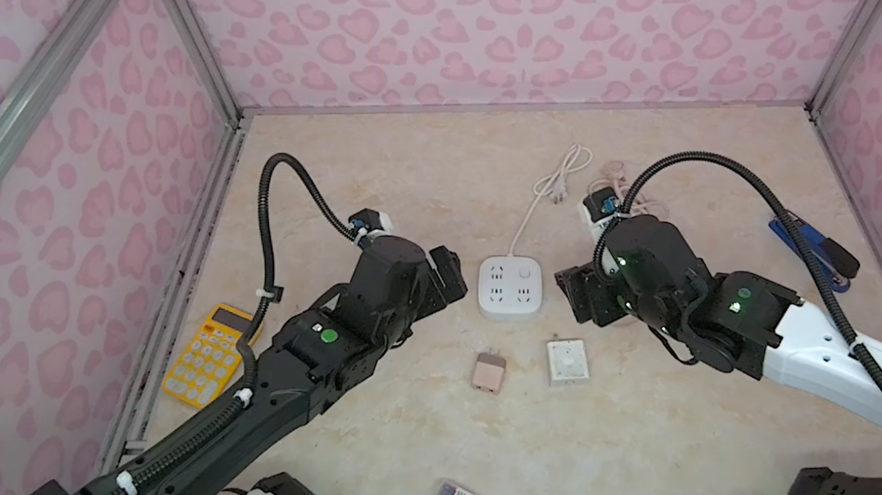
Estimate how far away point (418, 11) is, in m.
1.094
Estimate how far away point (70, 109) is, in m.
0.826
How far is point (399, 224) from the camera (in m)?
1.061
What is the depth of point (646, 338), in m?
0.928
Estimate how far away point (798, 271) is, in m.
1.011
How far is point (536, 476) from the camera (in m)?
0.807
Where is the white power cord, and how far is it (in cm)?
(546, 185), 109.4 cm
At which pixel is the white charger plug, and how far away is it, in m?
(568, 358), 0.876 m
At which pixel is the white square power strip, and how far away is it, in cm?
(509, 287), 95.1 cm
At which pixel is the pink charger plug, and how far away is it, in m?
(490, 366), 0.881 m
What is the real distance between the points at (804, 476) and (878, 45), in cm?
77.0
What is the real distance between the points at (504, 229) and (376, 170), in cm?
27.4
